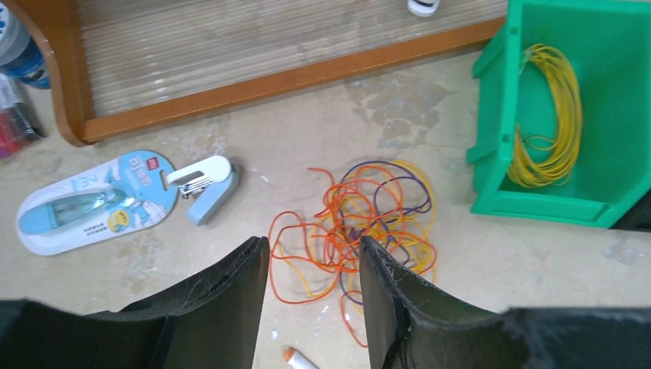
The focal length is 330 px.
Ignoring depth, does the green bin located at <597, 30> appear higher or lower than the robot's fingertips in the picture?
higher
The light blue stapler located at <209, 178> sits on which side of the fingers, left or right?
left
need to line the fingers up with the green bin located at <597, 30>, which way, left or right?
right
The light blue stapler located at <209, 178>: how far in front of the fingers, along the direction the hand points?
0.135 m
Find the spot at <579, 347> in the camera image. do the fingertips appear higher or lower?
higher
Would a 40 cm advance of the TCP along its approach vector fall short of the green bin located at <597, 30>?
no
